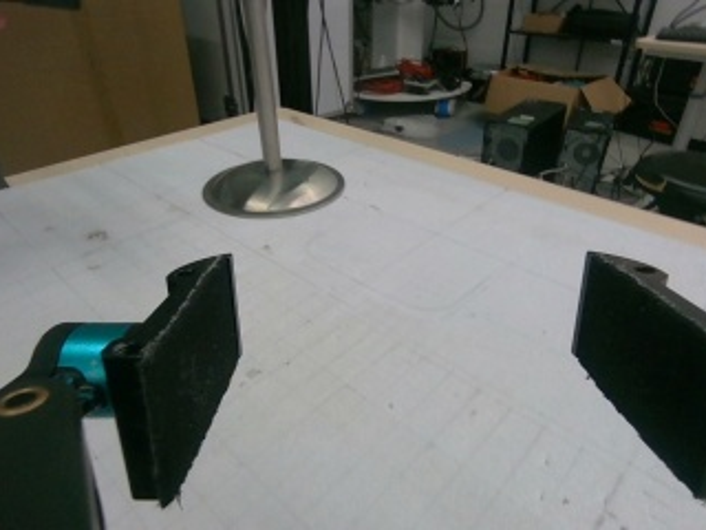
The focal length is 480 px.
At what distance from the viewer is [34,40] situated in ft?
4.923

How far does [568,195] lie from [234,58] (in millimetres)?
1953

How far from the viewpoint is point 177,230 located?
43.2 cm

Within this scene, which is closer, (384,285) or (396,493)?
(396,493)

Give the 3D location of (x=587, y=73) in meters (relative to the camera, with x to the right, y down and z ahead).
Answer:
(1.398, -1.136, 2.823)

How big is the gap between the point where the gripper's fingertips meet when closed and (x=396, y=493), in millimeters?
147

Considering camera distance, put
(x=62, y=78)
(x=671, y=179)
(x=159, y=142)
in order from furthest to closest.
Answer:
(x=62, y=78)
(x=671, y=179)
(x=159, y=142)

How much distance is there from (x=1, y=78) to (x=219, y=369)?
1.852 m

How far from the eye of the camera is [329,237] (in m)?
0.418

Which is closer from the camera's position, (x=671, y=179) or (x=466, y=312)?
(x=466, y=312)

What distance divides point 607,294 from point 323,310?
0.253 m

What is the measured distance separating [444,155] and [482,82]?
2956 mm

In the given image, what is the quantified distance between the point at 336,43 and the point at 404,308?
2.378 m

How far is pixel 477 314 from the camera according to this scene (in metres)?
0.327

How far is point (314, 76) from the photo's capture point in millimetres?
1568

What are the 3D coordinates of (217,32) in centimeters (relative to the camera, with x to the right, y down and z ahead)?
(-59.2, -101.7, 208.8)

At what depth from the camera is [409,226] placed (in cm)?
43.5

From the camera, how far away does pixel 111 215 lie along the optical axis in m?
0.461

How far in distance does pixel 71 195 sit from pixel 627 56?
10.678 ft

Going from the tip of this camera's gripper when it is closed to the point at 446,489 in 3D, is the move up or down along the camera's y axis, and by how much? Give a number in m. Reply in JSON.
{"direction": "down", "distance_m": 0.098}

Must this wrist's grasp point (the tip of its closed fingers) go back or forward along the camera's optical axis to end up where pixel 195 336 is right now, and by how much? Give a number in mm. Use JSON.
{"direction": "back", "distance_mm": 31}

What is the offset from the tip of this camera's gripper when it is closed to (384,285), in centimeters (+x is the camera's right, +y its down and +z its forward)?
(1.4, 0.9, 24.6)

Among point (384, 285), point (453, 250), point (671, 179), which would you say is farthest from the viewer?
point (671, 179)

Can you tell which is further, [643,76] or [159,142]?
[643,76]

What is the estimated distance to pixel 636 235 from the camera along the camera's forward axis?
1.372ft

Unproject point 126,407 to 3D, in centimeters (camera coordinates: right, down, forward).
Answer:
(-3.1, 2.0, 6.6)

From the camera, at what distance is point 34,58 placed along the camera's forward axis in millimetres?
1517
